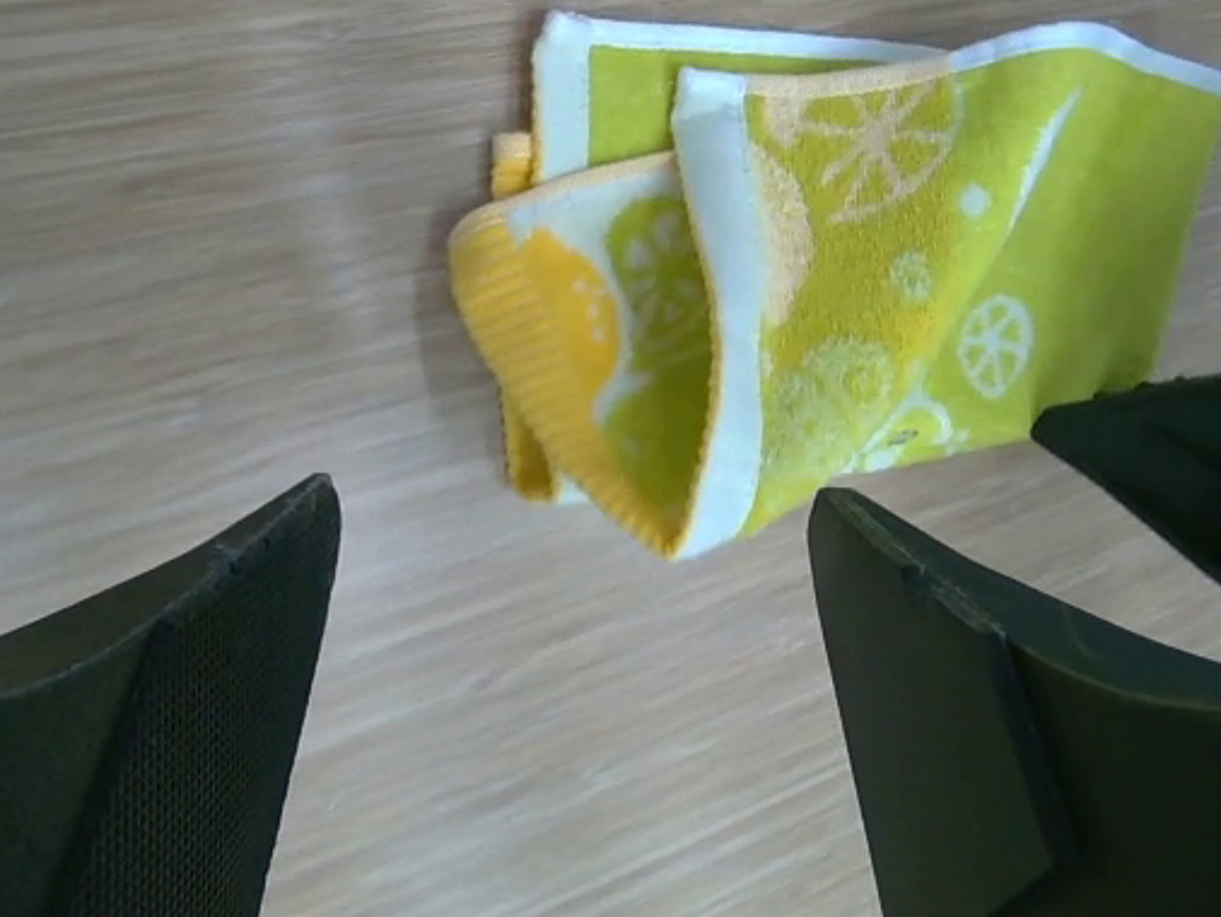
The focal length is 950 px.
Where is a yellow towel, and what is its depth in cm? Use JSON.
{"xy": [872, 266], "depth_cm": 24.8}
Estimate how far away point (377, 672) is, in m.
0.26
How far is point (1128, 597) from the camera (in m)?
0.38
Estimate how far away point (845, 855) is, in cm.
34.8
